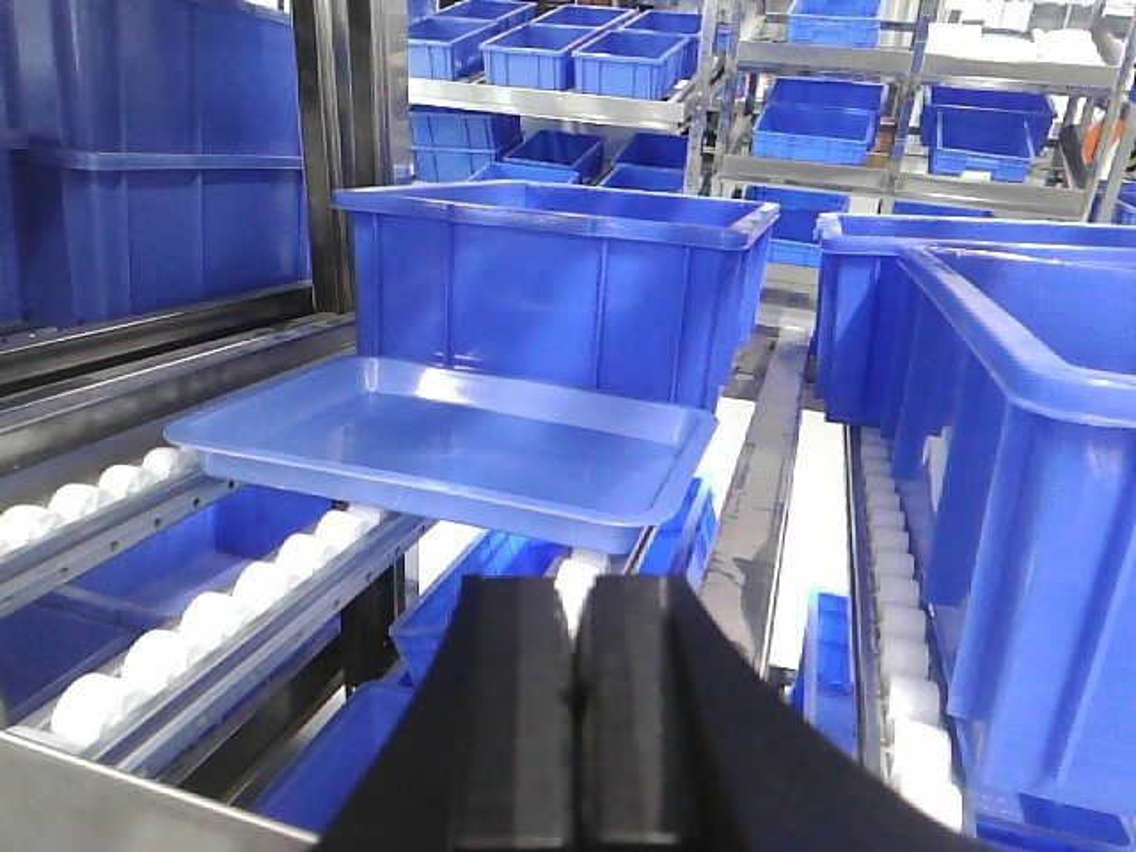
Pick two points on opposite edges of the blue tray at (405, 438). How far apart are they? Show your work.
Actual size ≈ 32.6 cm
Edge pixels: (210, 406), (685, 485)
Size in pixels = √((685 − 210)² + (485 − 406)²) = 482 px
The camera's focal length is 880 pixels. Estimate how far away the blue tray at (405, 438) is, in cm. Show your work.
Depth = focal length × actual size / size in pixels = 880 × 32.6 / 482 = 59.5 cm
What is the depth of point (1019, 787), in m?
0.34
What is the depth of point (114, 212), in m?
0.84
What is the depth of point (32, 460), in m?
0.57
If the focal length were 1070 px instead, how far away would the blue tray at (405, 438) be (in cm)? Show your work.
Depth = focal length × actual size / size in pixels = 1070 × 32.6 / 482 = 72.4 cm
